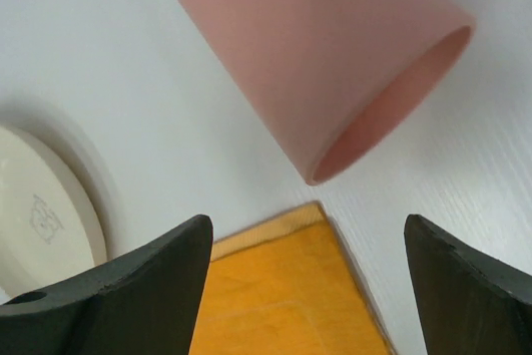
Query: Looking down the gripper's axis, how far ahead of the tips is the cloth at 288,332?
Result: 7 millimetres
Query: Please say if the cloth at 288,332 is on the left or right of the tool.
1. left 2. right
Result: 1
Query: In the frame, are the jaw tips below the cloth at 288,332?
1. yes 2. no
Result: 2
